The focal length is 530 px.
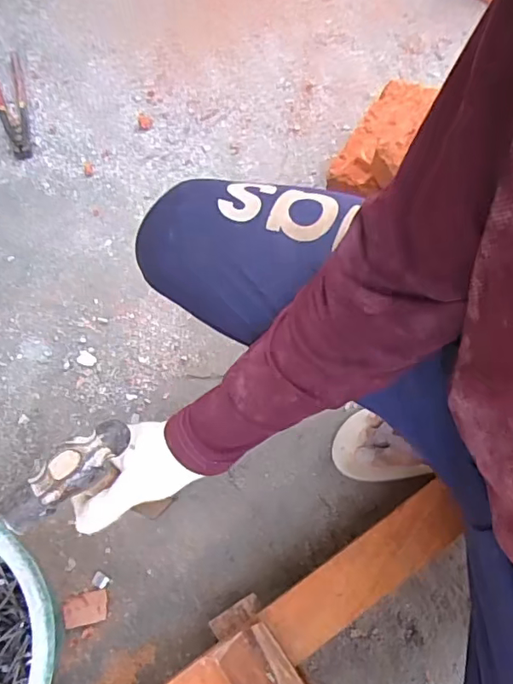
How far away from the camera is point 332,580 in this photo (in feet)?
1.674

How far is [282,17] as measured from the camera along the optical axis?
99.8 centimetres

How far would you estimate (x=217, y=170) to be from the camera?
35.02 inches

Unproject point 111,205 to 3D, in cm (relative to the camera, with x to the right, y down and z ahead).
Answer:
(-22.6, -20.6, 85.8)

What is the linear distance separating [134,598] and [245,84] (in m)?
0.818

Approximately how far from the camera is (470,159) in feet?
0.915

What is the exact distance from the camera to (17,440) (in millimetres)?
697

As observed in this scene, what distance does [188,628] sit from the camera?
0.590 meters

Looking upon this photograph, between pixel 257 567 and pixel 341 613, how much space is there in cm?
14.5

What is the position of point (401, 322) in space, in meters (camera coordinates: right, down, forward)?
(0.094, -0.011, 0.351)

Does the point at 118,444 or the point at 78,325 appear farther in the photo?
the point at 78,325

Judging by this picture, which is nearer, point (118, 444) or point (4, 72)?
point (118, 444)

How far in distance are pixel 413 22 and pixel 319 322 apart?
33.64 inches

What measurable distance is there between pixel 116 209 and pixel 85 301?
164mm

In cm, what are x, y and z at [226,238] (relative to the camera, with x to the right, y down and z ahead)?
(-2.5, -8.3, 45.4)

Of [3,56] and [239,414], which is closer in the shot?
[239,414]

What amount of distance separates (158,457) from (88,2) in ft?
3.075

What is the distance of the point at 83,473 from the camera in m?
0.381

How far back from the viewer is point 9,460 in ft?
2.247

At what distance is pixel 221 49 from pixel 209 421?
2.579 feet

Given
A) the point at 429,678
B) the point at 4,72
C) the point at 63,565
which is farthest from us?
the point at 4,72

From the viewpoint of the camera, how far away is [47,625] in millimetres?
456

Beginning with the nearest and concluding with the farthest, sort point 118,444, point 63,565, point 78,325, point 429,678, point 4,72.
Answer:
point 118,444 < point 429,678 < point 63,565 < point 78,325 < point 4,72
